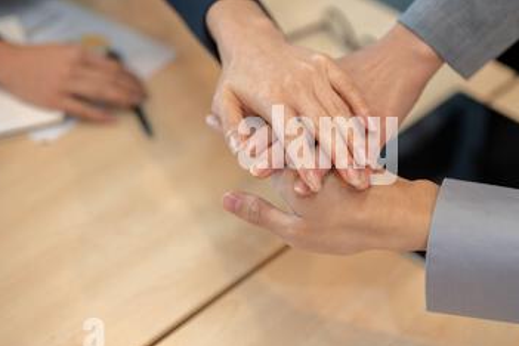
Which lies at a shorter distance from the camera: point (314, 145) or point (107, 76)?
Looks like point (314, 145).

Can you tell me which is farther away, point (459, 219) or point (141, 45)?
Point (141, 45) is further.

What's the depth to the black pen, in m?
1.3 meters from the camera.

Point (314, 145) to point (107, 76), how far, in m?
0.3 meters or so.

